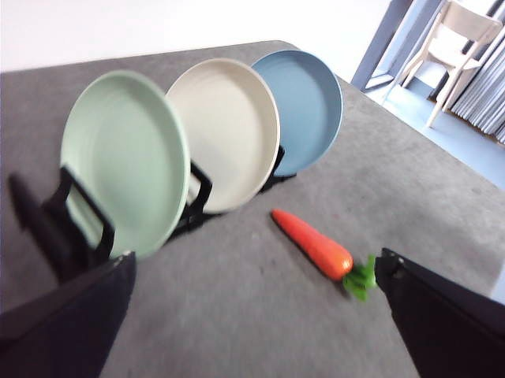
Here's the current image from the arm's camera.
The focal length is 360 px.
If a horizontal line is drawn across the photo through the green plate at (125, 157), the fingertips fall below it.
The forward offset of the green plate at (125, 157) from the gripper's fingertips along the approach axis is 29 cm.
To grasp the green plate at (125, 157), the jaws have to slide left.
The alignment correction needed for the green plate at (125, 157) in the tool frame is 15 cm left and 4 cm down.
